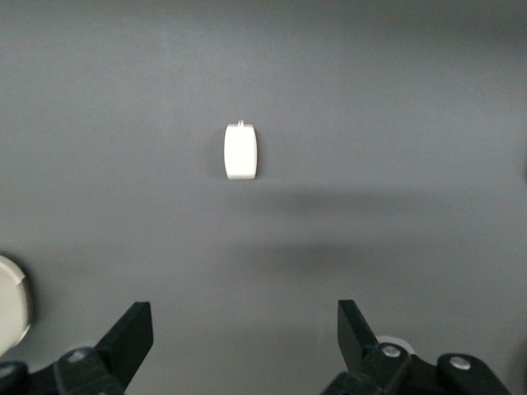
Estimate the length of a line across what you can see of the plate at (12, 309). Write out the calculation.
Physical size: about 11.0 cm
Opposite edges: (15, 262), (15, 346)
Size in pixels = 346 - 262 = 84 px
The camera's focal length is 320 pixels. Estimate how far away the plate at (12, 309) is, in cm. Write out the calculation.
Distance = focal length * physical size / size in pixels = 320 * 11.0 / 84 = 41.9 cm
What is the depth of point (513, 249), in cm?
44.1
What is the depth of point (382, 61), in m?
0.383
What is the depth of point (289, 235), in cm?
42.8
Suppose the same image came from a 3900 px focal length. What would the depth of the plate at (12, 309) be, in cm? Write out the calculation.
Distance = focal length * physical size / size in pixels = 3900 * 11.0 / 84 = 510.7 cm
